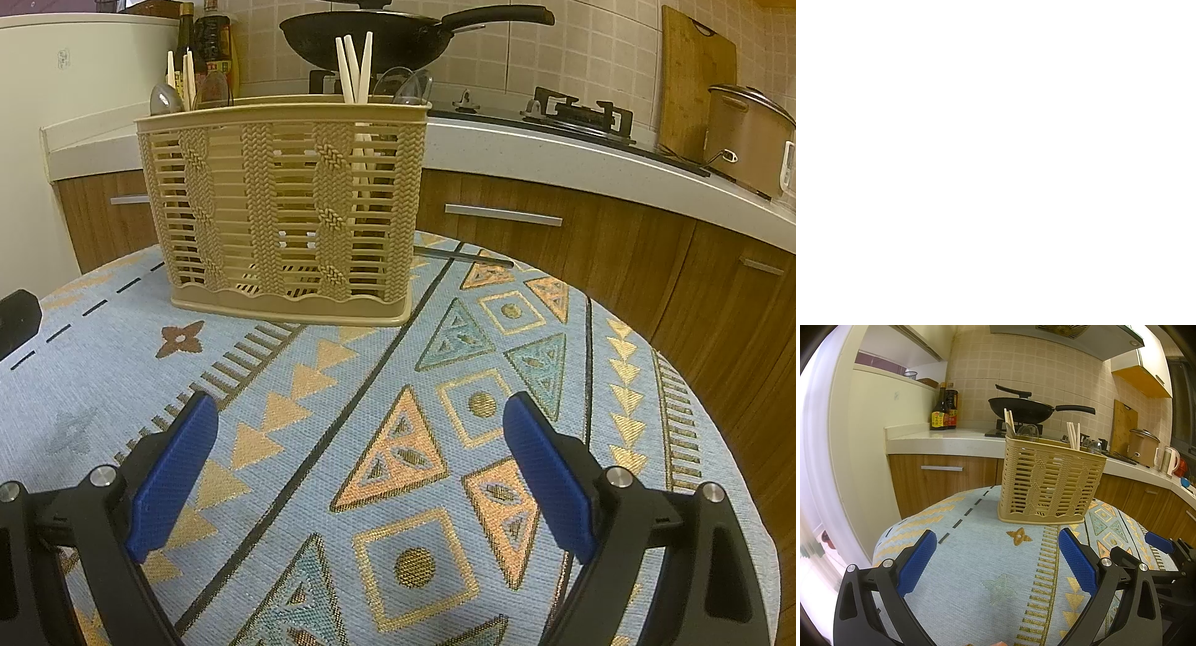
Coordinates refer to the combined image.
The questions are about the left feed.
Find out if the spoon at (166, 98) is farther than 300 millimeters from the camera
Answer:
No
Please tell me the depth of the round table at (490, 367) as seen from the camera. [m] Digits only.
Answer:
0.238
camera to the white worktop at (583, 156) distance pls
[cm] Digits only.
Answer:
36.1
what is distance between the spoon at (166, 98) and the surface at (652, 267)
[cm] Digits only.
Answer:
58.9
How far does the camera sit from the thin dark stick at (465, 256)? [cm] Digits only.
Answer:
35.5
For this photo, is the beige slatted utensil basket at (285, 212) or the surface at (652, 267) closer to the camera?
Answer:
beige slatted utensil basket at (285, 212)
